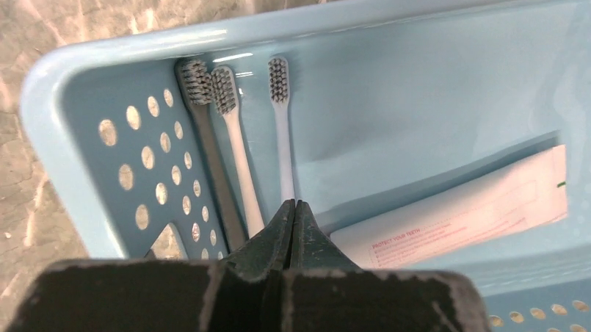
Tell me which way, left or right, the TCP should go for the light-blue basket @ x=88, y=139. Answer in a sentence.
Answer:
To center on the light-blue basket @ x=88, y=139, the arm must translate left.
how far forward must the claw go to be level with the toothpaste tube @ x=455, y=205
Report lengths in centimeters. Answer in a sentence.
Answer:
In the gripper's forward direction, the gap from the tips to the toothpaste tube @ x=455, y=205 measures 1.5 cm.
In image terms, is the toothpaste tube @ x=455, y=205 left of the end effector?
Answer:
Nope
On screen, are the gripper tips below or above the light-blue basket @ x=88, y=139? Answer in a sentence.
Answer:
In the photo, the gripper tips are below the light-blue basket @ x=88, y=139.
